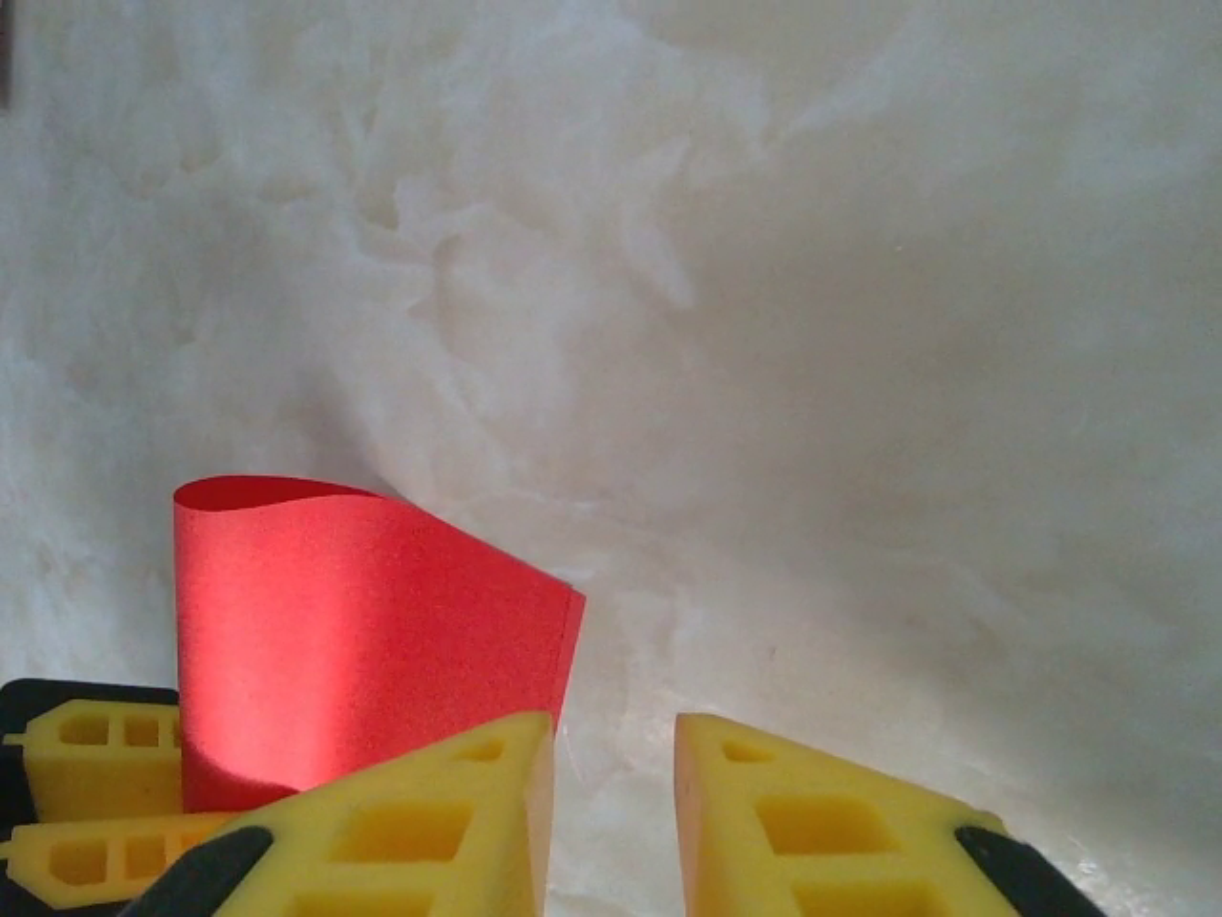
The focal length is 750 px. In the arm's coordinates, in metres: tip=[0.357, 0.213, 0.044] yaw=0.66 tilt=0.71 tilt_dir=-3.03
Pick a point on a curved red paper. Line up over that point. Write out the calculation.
Curved red paper: pixel (363, 631)
Where the gripper would land: (734, 670)
Offset right in the image ≈ -0.088 m
Offset up in the image ≈ -0.009 m (as if seen from straight overhead; perspective puts the point's pixel above the landing spot)
Image right, in the arm's axes = (cos(yaw), sin(yaw)) = (cos(0.66), sin(0.66)) = (0.790, 0.613)
Image up, in the arm's axes = (-sin(yaw), cos(yaw)) = (-0.613, 0.790)
Move = offset right × image right + offset up × image up = -0.088 × (0.790, 0.613) + (-0.009) × (-0.613, 0.790) = (-0.064, -0.061) m
Goal = tip + move = (0.357, 0.213) + (-0.064, -0.061) = (0.293, 0.152) m
Length of the move = √((-0.064)² + (-0.061)²) = 0.088 m
Lined up already (within 0.02 m)? 0.088 ≥ 0.02, so no
